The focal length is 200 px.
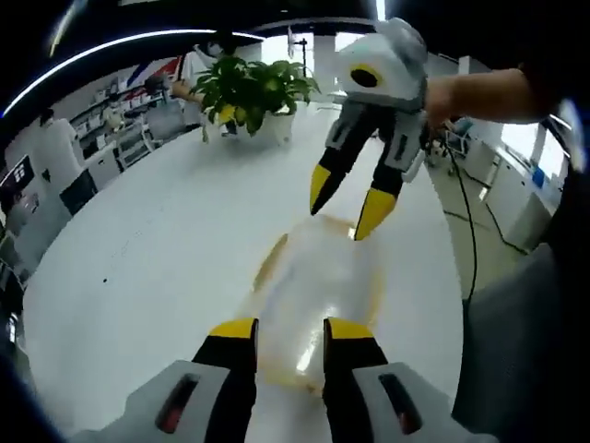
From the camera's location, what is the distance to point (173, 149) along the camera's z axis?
0.730 m

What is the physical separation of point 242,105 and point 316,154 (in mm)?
262

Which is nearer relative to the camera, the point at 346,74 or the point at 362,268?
the point at 346,74

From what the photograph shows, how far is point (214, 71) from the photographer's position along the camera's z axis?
0.425 m

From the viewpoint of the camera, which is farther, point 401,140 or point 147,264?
point 147,264

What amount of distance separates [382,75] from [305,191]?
30.9cm

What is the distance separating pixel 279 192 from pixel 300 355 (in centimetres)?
31.3

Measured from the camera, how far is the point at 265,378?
0.162 metres

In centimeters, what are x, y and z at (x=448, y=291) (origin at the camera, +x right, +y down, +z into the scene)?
(23.9, 9.7, 21.7)

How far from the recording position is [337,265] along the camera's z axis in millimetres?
270

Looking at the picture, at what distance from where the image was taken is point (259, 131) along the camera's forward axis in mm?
544

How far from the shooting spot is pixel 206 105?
1.619ft

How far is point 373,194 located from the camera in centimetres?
15.2

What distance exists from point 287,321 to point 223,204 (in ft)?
0.883

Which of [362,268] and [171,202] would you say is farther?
[171,202]

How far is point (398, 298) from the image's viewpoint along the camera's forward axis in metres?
0.223

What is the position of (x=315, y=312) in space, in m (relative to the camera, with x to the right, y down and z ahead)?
(0.028, 0.102, 0.221)

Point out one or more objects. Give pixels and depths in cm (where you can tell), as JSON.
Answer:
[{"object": "white table", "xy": [166, 240], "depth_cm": 31.3}, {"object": "clear container", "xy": [318, 291]}]
